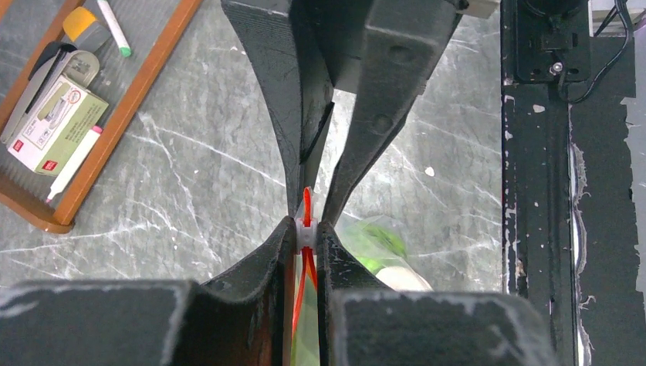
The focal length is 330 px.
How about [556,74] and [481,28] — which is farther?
[481,28]

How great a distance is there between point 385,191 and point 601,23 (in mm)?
288

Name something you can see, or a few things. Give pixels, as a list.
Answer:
- red-orange zipper [306, 198]

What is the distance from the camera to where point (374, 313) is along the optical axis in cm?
3.3

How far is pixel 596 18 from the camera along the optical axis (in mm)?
352

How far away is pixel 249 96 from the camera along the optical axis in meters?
0.410

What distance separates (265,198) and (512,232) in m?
0.264

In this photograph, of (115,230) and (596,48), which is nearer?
(596,48)

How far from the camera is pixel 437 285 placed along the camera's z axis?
0.337 meters

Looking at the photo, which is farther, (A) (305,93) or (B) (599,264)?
(B) (599,264)

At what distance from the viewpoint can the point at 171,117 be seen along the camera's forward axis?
425mm

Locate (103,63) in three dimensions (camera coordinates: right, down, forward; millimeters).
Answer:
(-294, -159, 441)

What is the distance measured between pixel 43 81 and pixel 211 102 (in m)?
0.217

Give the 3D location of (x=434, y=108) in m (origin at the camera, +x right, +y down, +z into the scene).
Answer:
(0.123, -0.082, 0.368)

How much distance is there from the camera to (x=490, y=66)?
1.199ft

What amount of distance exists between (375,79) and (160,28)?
1.467 ft

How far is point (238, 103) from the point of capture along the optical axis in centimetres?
41.2

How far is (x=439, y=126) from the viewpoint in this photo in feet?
1.194
